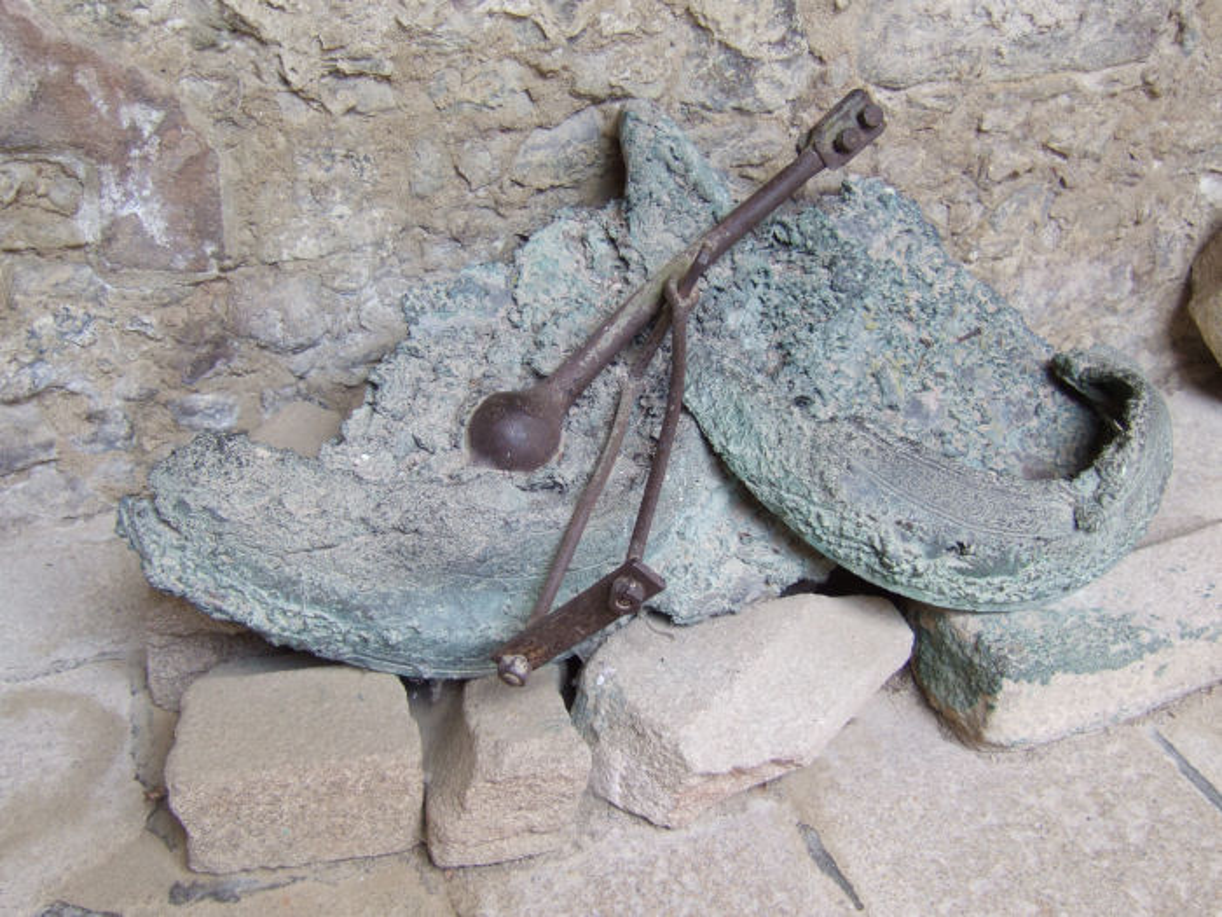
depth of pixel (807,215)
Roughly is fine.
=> Maybe 6 feet.
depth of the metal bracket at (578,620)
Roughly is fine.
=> Maybe 5 feet.
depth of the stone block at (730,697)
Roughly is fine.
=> Maybe 6 feet.
